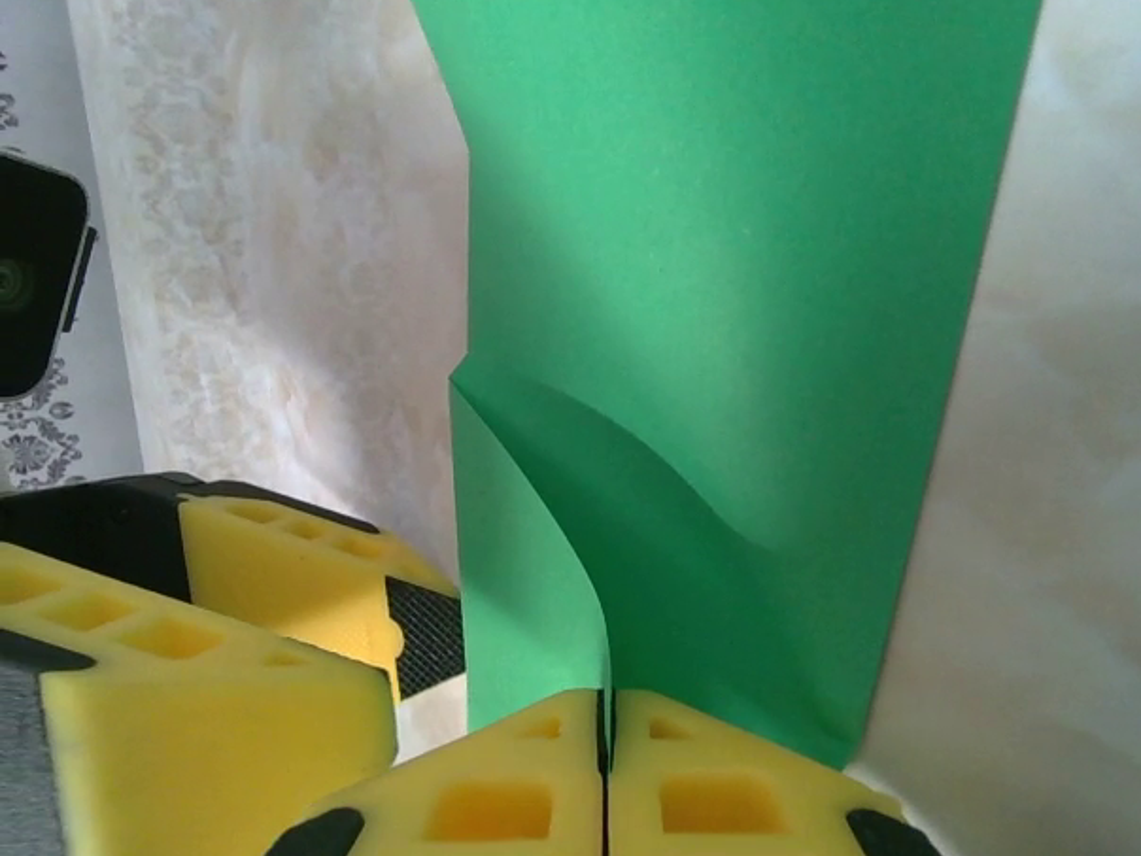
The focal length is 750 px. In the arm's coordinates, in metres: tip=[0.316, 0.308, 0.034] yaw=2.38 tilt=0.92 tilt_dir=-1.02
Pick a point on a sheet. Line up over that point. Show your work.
Sheet: at (737, 269)
Spot straight below the gripper: (732, 670)
Error right in the image ≈ -0.001 m
Error up in the image ≈ 0.056 m
Image right, in the arm's axes = (cos(yaw), sin(yaw)) = (cos(2.38), sin(2.38)) = (-0.724, 0.690)
Image up, in the arm's axes = (-sin(yaw), cos(yaw)) = (-0.690, -0.724)
Move = error right × image right + error up × image up = -0.001 × (-0.724, 0.690) + 0.056 × (-0.690, -0.724) = (-0.038, -0.041) m
New position = tip + move = (0.316, 0.308) + (-0.038, -0.041) = (0.278, 0.267) m
Distance to move = √((-0.038)² + (-0.041)²) = 0.056 m
Lined up already (within 0.02 m)? 0.056 ≥ 0.02, so no
